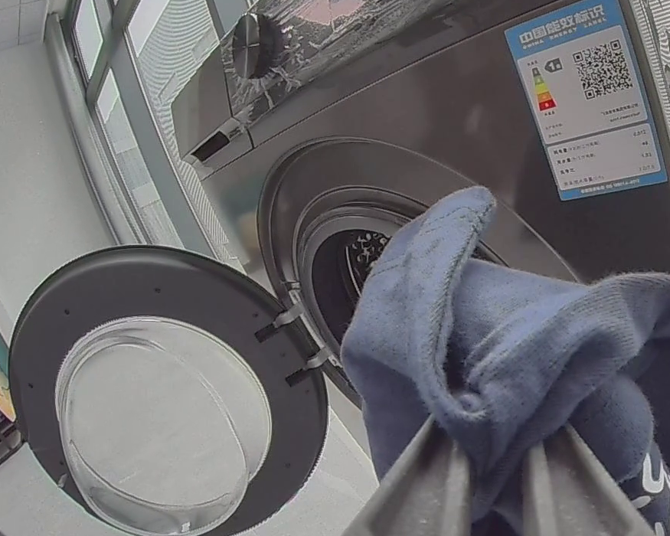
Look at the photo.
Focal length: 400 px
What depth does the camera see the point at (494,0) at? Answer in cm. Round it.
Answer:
17cm
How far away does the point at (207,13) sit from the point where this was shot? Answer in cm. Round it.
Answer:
167cm
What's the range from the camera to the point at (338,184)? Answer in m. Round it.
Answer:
0.38m
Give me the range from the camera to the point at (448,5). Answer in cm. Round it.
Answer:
19cm
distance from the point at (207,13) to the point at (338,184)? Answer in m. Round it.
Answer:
1.79m
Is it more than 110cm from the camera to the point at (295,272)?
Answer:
no
